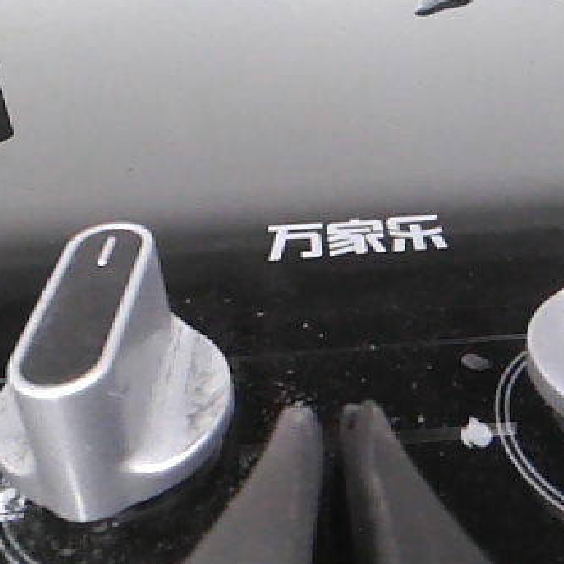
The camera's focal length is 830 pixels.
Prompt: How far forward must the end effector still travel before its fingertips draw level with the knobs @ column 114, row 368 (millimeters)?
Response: About 15 mm

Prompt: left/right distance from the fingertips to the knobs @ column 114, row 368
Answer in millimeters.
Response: Left 33 mm

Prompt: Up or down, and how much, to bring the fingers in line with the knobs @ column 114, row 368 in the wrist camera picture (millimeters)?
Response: Up 7 mm

